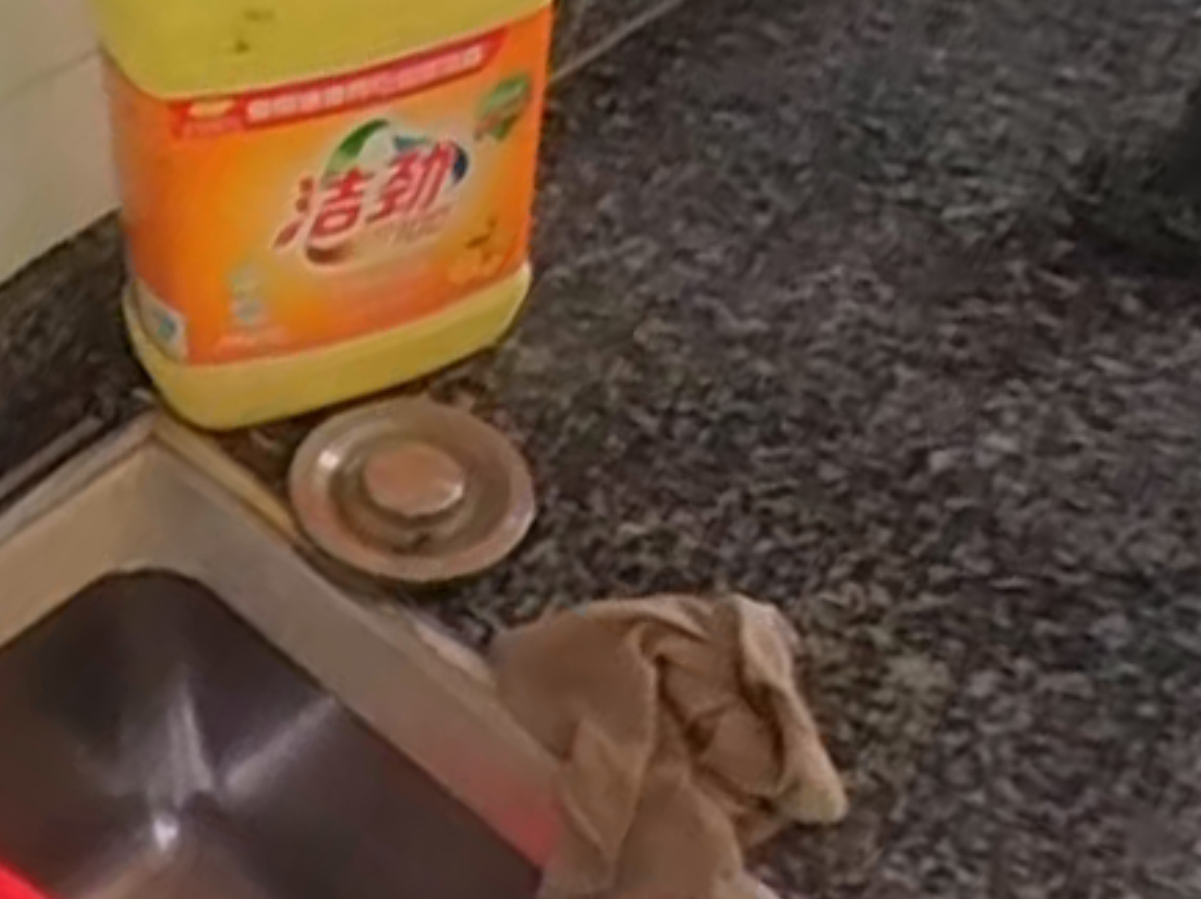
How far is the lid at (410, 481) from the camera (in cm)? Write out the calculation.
Endpoints: (286, 492), (536, 492)
True size ≈ 8.9 cm
Size in pixels = 536 - 286 = 250 px
Focal length ≈ 1830 px
Depth = focal length * true size / size in pixels = 1830 * 8.9 / 250 = 65.1 cm
